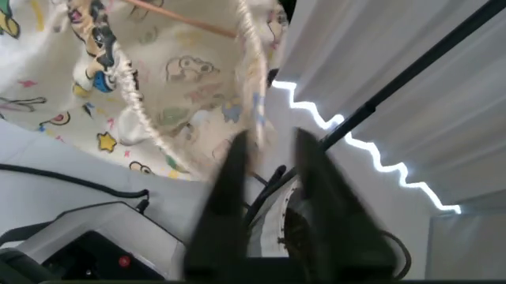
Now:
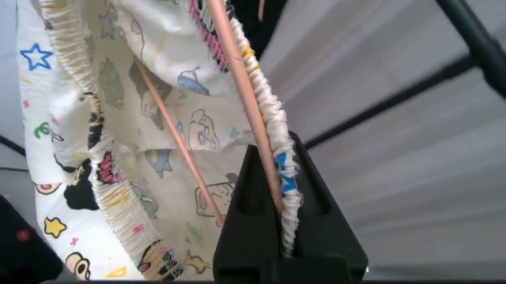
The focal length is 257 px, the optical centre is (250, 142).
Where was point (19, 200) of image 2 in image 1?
[110, 231]
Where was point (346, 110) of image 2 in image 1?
[393, 48]
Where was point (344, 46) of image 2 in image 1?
out of view
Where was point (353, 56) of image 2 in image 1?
out of view
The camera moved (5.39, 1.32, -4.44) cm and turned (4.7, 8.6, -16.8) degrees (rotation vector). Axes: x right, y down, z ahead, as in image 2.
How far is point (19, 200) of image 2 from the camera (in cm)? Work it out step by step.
Match in image 1: (110, 231)
Lens distortion: small
With the camera's turn undone = (110, 231) rotated by (-4.7, -8.6, 16.8) degrees = (24, 209)
Disparity in y = 209 - 200 = 9 px, too small to triangulate
Depth ≈ 67.1 cm
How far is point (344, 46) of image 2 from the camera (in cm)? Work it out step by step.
Match in image 1: out of view, so can't triangulate
Depth ≈ 107.0 cm
